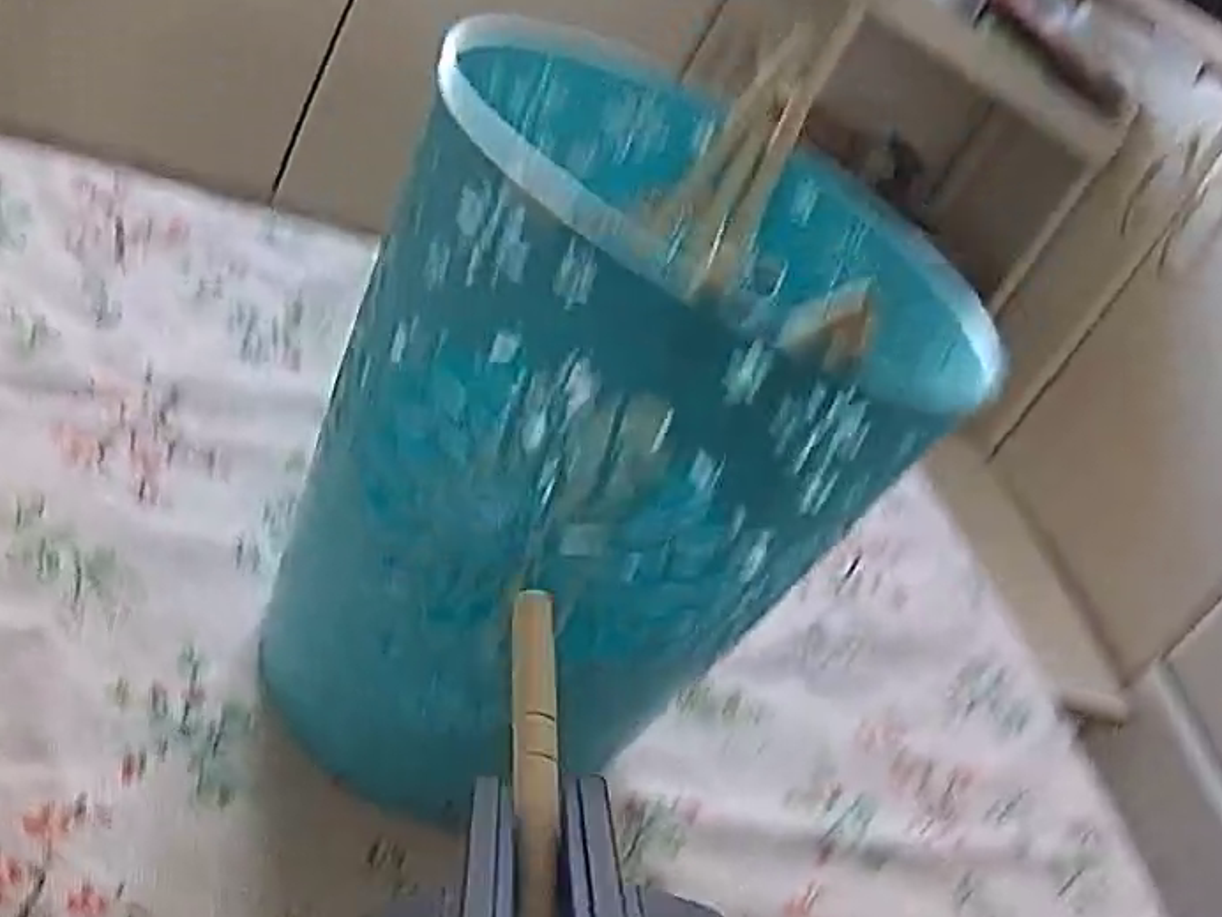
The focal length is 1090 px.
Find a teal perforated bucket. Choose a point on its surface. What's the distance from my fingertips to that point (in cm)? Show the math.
Where the fingertips would meet: pixel (517, 819), depth ≈ 13.1 cm
Teal perforated bucket: pixel (571, 428), depth ≈ 17.9 cm
Ahead = object depth − fingertip depth = 17.9 − 13.1 = 4.8 cm
Right of the fingertips ≈ 0.9 cm
Down from the fingertips ≈ -5.2 cm
Straight-line distance = √(ahead² + right² + down²) = √(4.8² + 0.9² + (-5.2)²) = 7.1 cm
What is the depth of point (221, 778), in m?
0.243
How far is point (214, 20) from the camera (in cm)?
101.7
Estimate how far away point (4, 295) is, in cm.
31.9
